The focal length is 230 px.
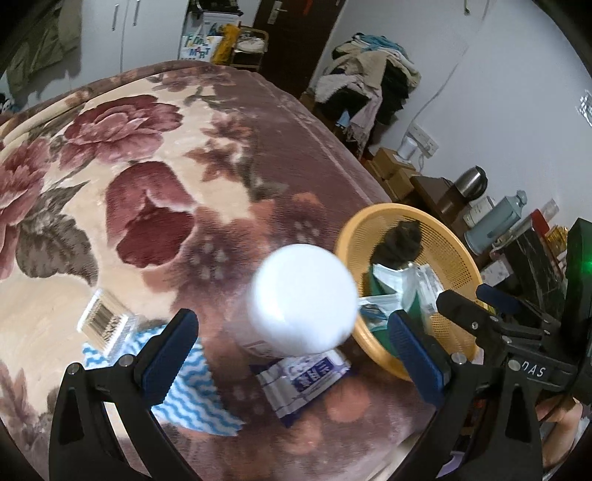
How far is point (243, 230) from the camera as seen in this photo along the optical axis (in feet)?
1.15

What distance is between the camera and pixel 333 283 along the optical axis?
19.7 cm

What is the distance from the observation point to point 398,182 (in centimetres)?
130.3

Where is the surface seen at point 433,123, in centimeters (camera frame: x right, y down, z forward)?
(93.8, -84.2, 116.7)

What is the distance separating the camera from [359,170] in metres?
0.57

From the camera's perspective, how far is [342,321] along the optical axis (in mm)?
186

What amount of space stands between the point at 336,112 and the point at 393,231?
1304 mm

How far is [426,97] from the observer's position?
1122mm

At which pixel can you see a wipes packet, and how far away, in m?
(303, 377), 0.255 m

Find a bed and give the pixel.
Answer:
(155,155)

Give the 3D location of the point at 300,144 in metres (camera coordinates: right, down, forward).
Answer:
(0.012, -0.260, 0.534)

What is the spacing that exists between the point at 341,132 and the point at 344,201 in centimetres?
122.2

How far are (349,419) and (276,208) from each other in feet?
1.17

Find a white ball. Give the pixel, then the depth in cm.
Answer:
[303,296], 18.1 cm

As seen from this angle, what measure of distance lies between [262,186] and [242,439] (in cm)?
40.9

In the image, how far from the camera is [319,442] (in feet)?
0.71

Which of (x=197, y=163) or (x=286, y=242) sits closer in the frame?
(x=286, y=242)

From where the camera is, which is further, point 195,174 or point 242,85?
point 242,85

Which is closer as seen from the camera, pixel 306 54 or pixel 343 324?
pixel 343 324

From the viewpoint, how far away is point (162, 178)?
0.37 m
